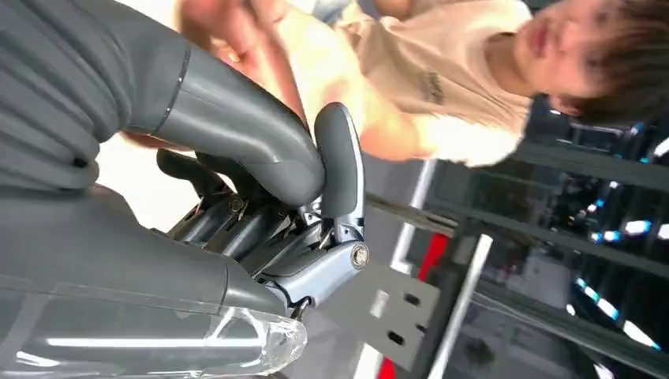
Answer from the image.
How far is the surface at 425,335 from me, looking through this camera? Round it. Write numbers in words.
eighty-one centimetres
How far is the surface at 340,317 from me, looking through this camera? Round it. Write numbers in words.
ninety-four centimetres
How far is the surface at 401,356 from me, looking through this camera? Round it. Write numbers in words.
eighty-three centimetres
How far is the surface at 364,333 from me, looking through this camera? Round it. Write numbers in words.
ninety centimetres
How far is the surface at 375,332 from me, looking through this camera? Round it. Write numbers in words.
eighty-eight centimetres
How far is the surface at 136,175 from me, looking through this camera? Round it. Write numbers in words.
thirty-nine centimetres
